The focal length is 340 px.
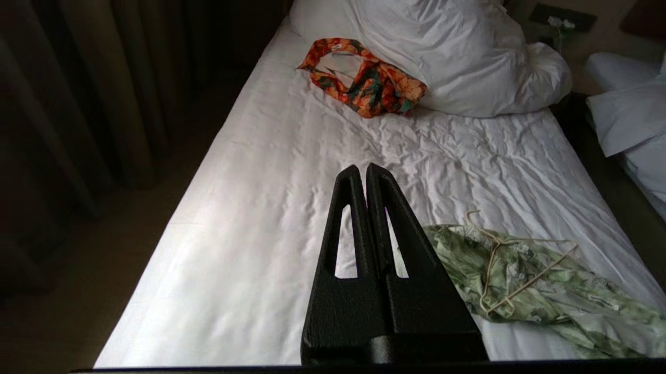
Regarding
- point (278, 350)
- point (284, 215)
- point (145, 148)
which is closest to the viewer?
point (278, 350)

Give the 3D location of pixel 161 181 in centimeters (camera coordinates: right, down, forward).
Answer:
(-78.5, -4.5, 152.9)

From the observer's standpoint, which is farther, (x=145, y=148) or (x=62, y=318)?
(x=145, y=148)

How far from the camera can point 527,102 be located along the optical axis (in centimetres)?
122.2

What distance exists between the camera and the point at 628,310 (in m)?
0.70

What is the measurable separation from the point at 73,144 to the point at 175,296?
0.86 meters

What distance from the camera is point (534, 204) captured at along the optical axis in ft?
3.06

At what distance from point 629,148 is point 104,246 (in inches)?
87.46

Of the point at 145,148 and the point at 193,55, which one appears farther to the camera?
the point at 193,55

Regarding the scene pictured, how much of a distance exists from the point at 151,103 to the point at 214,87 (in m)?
0.79

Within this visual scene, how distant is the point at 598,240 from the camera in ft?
2.85

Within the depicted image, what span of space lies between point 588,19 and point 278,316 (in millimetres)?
2333

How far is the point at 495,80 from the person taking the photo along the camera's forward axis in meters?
1.14

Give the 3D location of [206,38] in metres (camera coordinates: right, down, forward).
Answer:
(-0.712, -0.866, 1.889)

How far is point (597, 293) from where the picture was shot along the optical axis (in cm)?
72.5

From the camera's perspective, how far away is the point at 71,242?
127.9cm

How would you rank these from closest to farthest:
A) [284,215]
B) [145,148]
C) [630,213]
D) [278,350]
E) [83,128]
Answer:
[278,350], [284,215], [83,128], [145,148], [630,213]

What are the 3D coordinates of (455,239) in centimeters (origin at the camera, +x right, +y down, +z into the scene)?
(26.5, 10.4, 72.5)

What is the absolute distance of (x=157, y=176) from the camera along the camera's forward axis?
1.52 m

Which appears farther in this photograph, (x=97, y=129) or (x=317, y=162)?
(x=97, y=129)

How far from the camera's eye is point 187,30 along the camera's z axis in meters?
1.72

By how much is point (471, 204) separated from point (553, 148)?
49.2 centimetres

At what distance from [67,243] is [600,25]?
2865 mm
